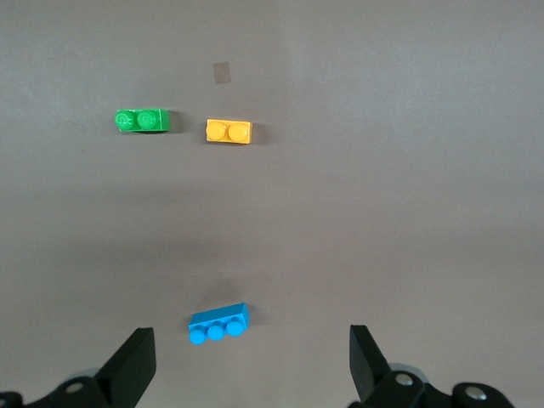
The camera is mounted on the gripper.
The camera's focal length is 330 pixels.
(1) Horizontal direction for moving the yellow block at 229,132 to the green two-stud brick at 142,121? (left/right)
A: right
B: left
Solution: B
(2) For moving the green two-stud brick at 142,121 to the blue three-stud brick at 218,323, state the direction in the image: up or down.
A: down
B: up
Solution: A
(3) Tell me: which way should the gripper move sideways to line up with the blue three-stud brick at 218,323, left or right?
A: left
B: right
Solution: A
(4) Moving the blue three-stud brick at 218,323 toward the yellow block at 229,132: up or down, as seen in the picture?
A: up
B: down
Solution: A
(5) Would the gripper fingertips overshoot the yellow block at 229,132 given a forward move of 0.4 m?
A: Yes
B: No
Solution: A
